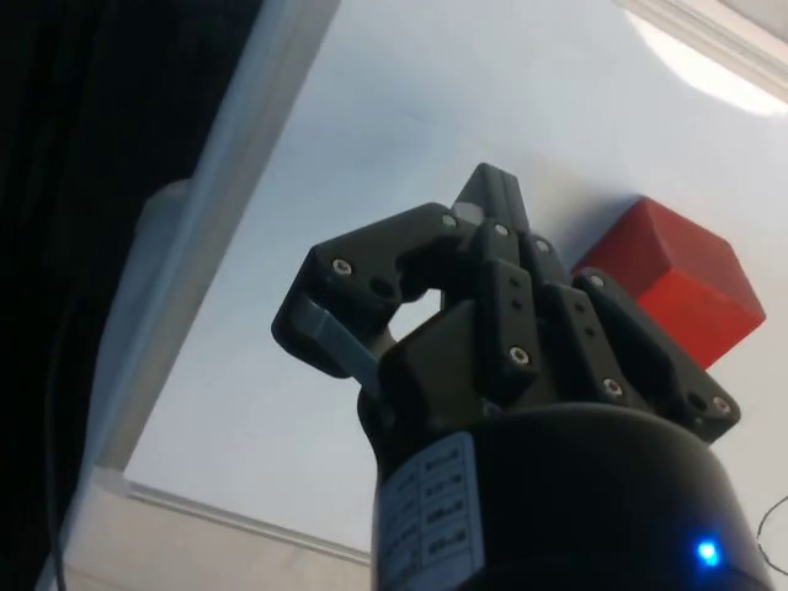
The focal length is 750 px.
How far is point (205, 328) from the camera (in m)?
0.37
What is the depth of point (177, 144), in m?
1.15
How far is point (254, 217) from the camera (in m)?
0.32
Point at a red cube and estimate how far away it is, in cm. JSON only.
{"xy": [677, 267], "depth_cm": 27.0}
